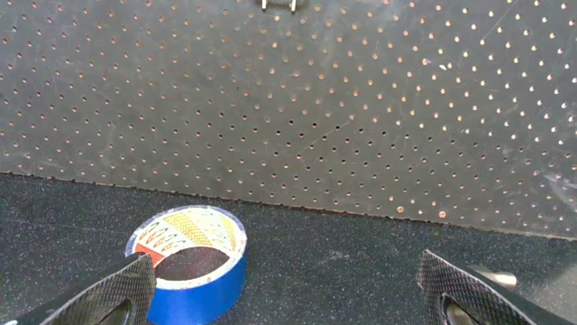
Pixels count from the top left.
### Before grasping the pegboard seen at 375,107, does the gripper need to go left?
Nope.

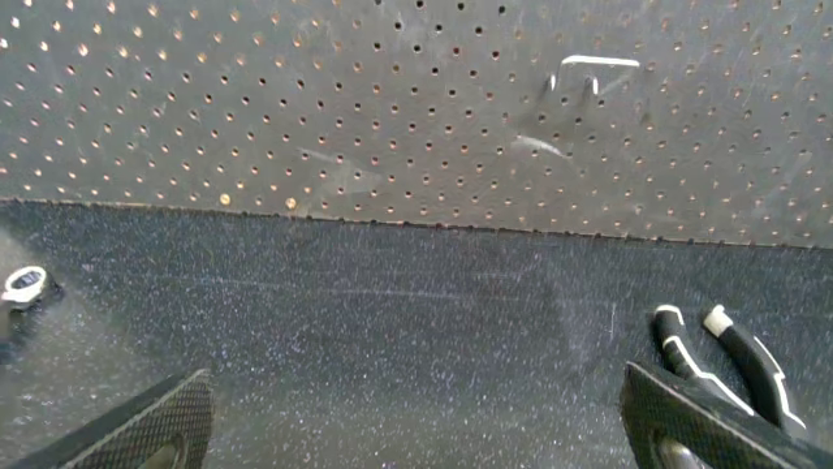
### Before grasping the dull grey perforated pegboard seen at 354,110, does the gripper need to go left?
Yep.

